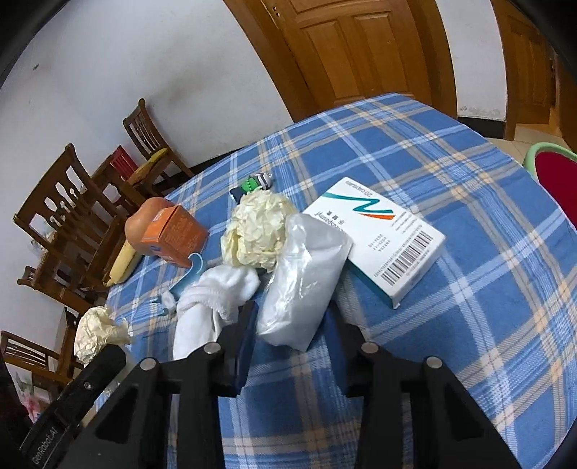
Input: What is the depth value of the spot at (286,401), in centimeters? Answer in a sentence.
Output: From where the picture was taken, the spot at (286,401) is about 10.5 cm away.
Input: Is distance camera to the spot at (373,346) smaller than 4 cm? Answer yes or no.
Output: no
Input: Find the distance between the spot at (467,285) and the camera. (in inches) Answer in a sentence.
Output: In camera coordinates, the spot at (467,285) has a depth of 3.8 in.
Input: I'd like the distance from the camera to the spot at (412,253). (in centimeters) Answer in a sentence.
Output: The range from the camera to the spot at (412,253) is 10.4 cm.
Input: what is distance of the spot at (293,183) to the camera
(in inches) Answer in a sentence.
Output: Measured from the camera, the spot at (293,183) is 8.4 in away.
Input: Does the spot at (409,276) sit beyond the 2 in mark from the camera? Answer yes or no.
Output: yes
